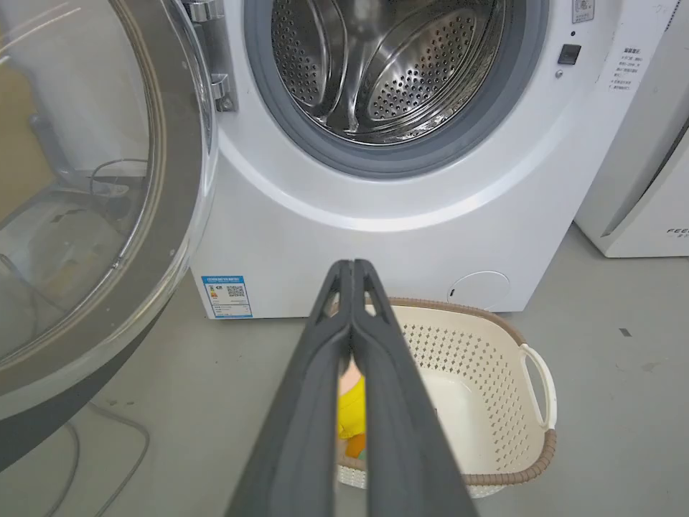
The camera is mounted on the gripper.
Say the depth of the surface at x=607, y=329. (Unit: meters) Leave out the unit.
0.686
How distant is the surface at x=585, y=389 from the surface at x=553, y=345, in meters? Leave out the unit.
0.095
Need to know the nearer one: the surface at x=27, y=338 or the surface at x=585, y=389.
surface at x=27, y=338
